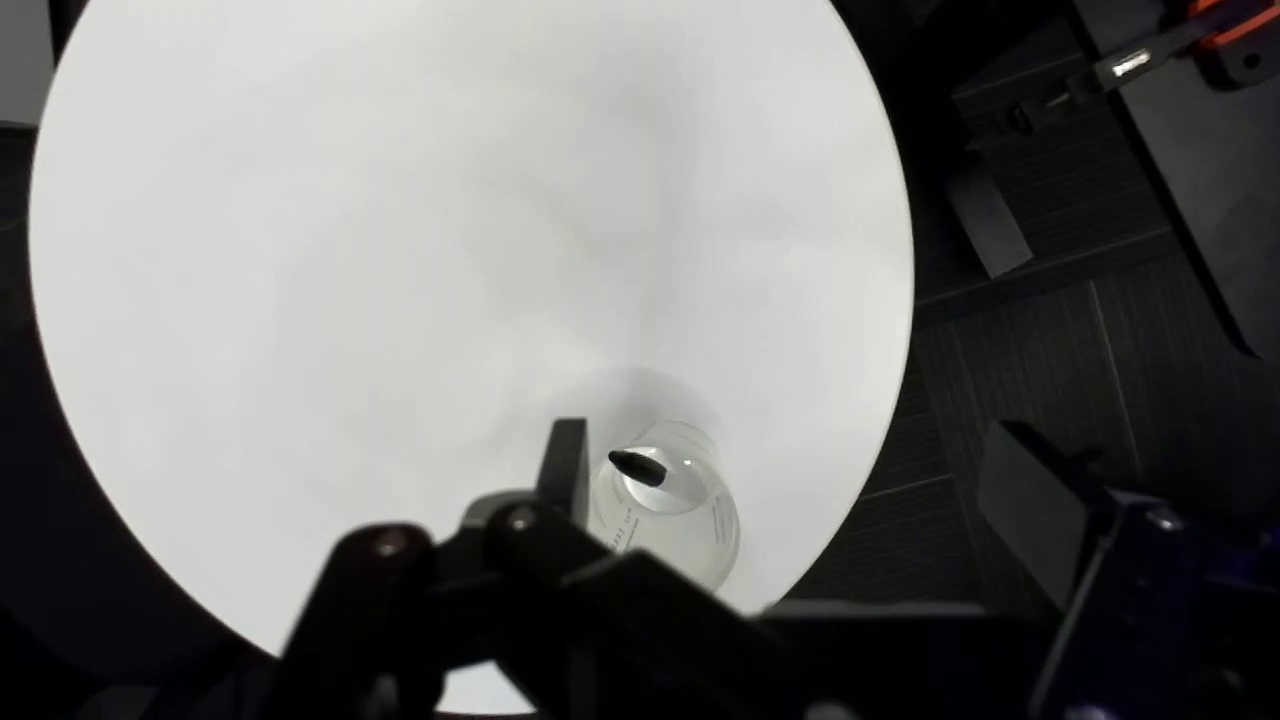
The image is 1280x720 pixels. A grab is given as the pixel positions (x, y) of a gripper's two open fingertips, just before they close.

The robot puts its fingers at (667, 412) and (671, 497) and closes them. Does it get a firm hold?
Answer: No

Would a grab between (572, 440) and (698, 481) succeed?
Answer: Yes

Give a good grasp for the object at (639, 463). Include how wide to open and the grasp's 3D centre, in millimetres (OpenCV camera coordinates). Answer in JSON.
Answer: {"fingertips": [[640, 491], [646, 426]], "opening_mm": 37, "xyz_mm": [-1, 52, 396]}

